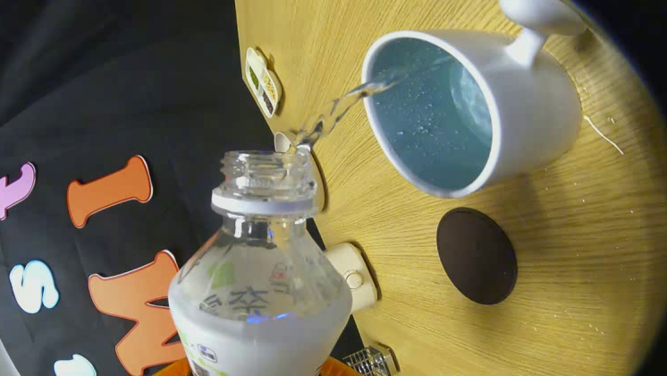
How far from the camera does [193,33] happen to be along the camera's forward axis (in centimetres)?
90.6

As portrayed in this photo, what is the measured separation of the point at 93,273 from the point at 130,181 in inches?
13.41

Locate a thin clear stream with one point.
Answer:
(341, 106)

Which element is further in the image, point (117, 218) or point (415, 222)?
point (117, 218)

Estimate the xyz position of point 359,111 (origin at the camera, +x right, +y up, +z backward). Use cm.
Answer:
(3.8, 11.4, -37.2)

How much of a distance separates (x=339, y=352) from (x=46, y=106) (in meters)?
1.506

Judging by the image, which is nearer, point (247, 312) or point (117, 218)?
point (247, 312)

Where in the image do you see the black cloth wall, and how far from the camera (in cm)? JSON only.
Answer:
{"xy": [77, 96], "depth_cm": 76.7}

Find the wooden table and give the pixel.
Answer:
(569,329)

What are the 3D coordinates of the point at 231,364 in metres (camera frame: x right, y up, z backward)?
(-0.027, -0.059, -0.067)

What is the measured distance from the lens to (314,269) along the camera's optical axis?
0.088 metres

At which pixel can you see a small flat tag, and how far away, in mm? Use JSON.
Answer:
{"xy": [263, 81], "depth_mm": 628}

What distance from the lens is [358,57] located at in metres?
0.327

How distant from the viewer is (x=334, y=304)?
3.30 inches

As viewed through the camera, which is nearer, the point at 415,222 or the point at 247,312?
the point at 247,312

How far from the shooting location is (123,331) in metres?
0.561

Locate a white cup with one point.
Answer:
[533,109]

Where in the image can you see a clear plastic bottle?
[256, 320]

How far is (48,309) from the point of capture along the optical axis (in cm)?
51.6

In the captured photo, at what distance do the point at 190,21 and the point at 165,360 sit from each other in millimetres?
1390

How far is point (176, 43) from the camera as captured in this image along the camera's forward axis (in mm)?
884

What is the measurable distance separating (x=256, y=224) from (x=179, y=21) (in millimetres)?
1287

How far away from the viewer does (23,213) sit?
59.9cm
